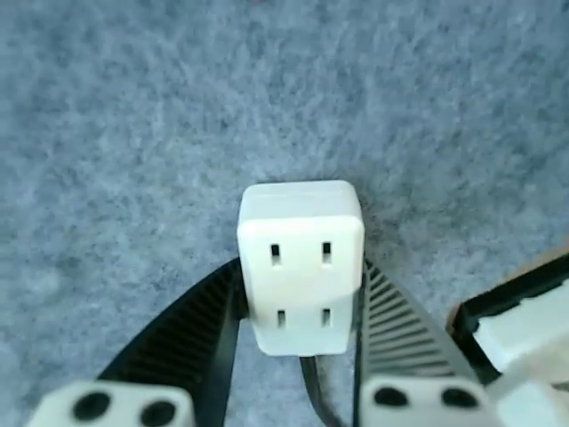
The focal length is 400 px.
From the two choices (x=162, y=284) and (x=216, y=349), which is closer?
(x=216, y=349)

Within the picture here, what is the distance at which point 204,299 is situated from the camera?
106 millimetres

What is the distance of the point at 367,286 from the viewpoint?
0.11 m

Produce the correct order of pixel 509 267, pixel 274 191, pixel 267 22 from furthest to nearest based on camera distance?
pixel 509 267 → pixel 274 191 → pixel 267 22

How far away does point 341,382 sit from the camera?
0.16 metres

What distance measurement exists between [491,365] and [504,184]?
68mm

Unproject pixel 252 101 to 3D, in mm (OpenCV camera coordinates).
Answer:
(-7, -26, 92)

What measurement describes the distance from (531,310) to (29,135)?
158mm

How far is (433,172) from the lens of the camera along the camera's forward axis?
110mm

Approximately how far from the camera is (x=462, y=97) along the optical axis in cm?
9.9

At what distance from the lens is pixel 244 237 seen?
0.318 feet

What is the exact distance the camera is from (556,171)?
0.12 meters

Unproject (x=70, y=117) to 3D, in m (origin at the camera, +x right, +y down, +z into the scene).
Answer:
(-0.047, -0.021, 0.089)

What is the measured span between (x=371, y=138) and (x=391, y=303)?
42 millimetres

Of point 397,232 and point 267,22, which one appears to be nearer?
point 267,22

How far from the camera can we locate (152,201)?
103mm

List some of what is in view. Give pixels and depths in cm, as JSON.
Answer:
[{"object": "white plastic outlet socket block", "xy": [301, 235], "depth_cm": 9.6}]

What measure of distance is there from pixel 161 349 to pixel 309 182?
5.3cm
